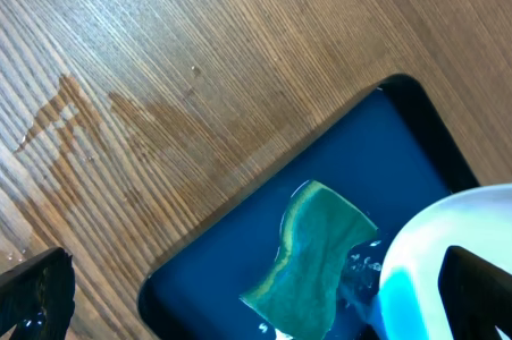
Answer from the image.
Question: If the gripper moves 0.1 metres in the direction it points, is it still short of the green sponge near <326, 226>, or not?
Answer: Yes

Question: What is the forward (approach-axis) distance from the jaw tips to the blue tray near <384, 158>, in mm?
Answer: The approach depth from the fingertips to the blue tray near <384, 158> is about 214 millimetres.

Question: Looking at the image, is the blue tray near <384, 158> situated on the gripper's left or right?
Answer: To line up with the blue tray near <384, 158>, the gripper must shift right.

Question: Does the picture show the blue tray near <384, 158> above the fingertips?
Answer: Yes.

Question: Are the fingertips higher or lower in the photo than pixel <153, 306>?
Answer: In the photo, the fingertips appear higher than pixel <153, 306>.

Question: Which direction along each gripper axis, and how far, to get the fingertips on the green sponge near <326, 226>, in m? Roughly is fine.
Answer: In the end effector's frame, the offset from the fingertips to the green sponge near <326, 226> is 0.05 metres right, 0.12 metres down and 0.16 metres forward.

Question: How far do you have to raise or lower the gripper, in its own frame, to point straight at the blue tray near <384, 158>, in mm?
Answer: The gripper's vertical error to the blue tray near <384, 158>, expressed in its own frame, is 88 millimetres down.

